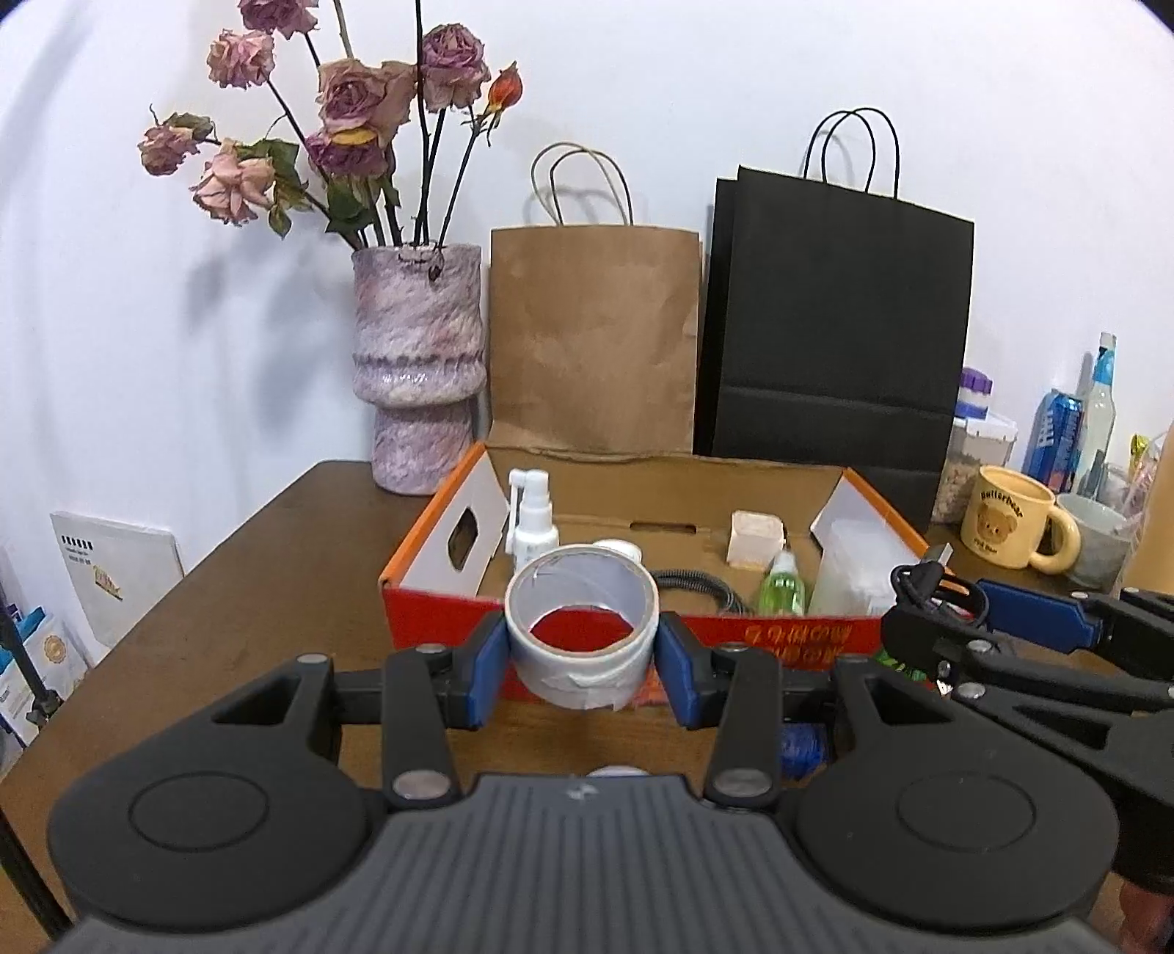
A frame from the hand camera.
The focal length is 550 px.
Prompt: From the camera's perspective, is 'to the right of the tape roll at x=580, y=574' a wrong description of where the green bottle at x=784, y=594 is?
Response: No.

Prompt: Which border of the frame, left or right, lies nearest the green bottle at x=784, y=594?
Response: Right.

Prompt: Which statement about distance from the camera is false: the green bottle at x=784, y=594 is nearer or the tape roll is nearer?
Response: The green bottle is nearer.

